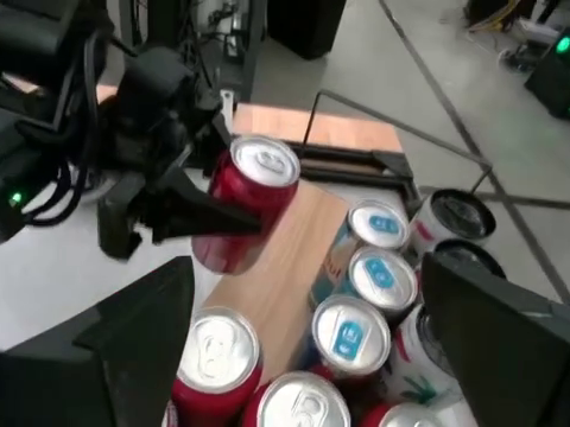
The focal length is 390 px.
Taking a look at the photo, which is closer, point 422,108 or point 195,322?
point 195,322

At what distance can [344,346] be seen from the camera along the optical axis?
0.780ft

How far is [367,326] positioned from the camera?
0.822ft

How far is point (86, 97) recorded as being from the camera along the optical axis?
23.5 centimetres

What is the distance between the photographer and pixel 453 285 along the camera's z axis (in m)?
0.094

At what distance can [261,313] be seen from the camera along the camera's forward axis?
37.4 centimetres

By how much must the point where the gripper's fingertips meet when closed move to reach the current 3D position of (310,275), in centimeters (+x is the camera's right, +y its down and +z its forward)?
(2.1, 5.0, 30.7)

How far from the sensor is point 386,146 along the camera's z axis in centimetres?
69.8

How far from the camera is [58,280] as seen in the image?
0.407m

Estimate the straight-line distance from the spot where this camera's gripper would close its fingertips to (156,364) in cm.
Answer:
4.8

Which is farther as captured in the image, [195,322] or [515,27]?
[515,27]

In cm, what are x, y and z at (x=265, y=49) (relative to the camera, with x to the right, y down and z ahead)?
(-14.0, -115.0, 266.0)

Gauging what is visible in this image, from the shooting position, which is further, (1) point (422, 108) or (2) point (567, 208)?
(1) point (422, 108)

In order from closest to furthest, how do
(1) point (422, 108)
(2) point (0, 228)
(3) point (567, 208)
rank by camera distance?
(2) point (0, 228)
(3) point (567, 208)
(1) point (422, 108)

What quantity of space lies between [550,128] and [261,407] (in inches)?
122.98

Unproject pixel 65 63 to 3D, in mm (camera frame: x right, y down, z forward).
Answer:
(-136, -93, 229)

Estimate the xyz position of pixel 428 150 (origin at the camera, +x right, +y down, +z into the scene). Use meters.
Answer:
(0.800, -0.356, 2.174)

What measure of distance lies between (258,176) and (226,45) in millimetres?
2274

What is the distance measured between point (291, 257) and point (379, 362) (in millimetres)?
198

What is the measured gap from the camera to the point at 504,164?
7.319 ft

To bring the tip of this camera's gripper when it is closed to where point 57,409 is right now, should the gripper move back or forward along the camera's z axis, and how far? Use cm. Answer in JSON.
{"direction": "back", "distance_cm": 6.5}

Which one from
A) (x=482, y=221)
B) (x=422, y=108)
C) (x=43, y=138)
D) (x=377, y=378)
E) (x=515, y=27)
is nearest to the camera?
(x=43, y=138)

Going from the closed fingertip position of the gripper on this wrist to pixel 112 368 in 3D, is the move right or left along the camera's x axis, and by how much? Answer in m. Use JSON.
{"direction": "left", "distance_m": 0.033}

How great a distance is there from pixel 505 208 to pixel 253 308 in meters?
1.954

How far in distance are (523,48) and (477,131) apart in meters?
1.615

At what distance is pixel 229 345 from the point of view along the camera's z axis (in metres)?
0.235

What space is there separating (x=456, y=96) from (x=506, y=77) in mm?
748
